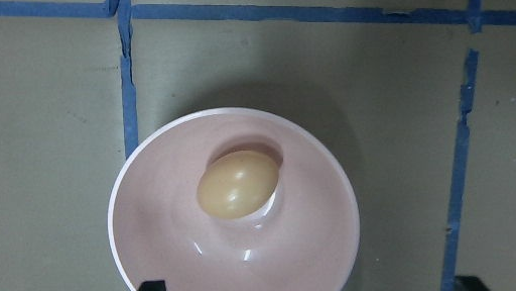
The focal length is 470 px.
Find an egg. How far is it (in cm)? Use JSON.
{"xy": [239, 182], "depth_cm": 30.3}
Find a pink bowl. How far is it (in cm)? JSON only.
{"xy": [248, 282], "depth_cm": 32.5}
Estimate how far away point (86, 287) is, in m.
0.365
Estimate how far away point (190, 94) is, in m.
0.331
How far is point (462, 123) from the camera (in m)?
0.335
